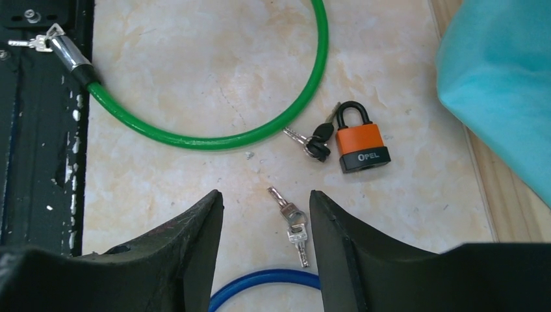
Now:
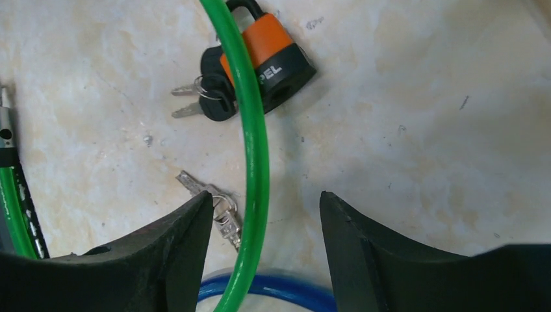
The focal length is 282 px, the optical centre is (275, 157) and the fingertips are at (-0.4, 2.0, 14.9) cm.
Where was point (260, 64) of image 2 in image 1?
[363, 149]
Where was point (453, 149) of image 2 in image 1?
[436, 228]
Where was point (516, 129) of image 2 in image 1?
[462, 227]
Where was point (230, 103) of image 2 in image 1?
[324, 159]
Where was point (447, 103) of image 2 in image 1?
[438, 204]
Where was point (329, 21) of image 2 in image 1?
[396, 140]
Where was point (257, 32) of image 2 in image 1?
[364, 131]
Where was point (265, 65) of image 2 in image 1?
[367, 150]
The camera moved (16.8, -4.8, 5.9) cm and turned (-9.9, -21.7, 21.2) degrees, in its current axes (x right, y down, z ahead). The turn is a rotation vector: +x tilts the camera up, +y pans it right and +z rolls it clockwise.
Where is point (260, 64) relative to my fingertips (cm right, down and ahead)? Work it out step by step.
Same point in image 1: (363, 149)
Lens distortion: small
Corrected for the turn = (363, 149) rotated by (9.9, 21.7, -21.2) degrees = (484, 29)
Disparity in x = 484 − 260 = 224 px
Pixels from centre = 484 − 275 = 209 px
Depth = (focal length × move right − pixels from centre × move ahead) / disparity = (282 × 16.8 − 209 × 5.9) / 224 = (4737.6 − 1233.1) / 224 = 3504.5 / 224 = 15.6 cm
Right of the camera = (x − centre x) × depth / focal length = (260 − 275) × 15.6 / 282 = -0.8 cm
Down from the camera = (y − centre y) × depth / focal length = (64 − 157) × 15.6 / 282 = -5.1 cm
From the fingertips = (right, down, depth) − fingertips = (-0.8, -5.1, 15.6) − (-0.4, 2.0, 14.9) = (-0.4, -7.1, 0.7) cm
Between the fingers? no
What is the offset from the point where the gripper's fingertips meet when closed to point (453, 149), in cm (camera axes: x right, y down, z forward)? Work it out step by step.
Same point in image 1: (436, 228)
Lens distortion: small
Corrected for the turn = (436, 228) rotated by (9.9, 21.7, -21.2) degrees = (636, 85)
Disparity in x = 636 − 453 = 183 px
Pixels from centre = 636 − 275 = 361 px
Depth = (focal length × move right − pixels from centre × move ahead) / disparity = (282 × 16.8 − 361 × 5.9) / 183 = (4737.6 − 2129.9) / 183 = 2607.7 / 183 = 14.2 cm
Right of the camera = (x − centre x) × depth / focal length = (453 − 275) × 14.2 / 282 = 9.0 cm
Down from the camera = (y − centre y) × depth / focal length = (149 − 157) × 14.2 / 282 = -0.4 cm
From the fingertips = (right, down, depth) − fingertips = (9.0, -0.4, 14.2) − (-0.4, 2.0, 14.9) = (9.4, -2.4, -0.7) cm
Between the fingers? no
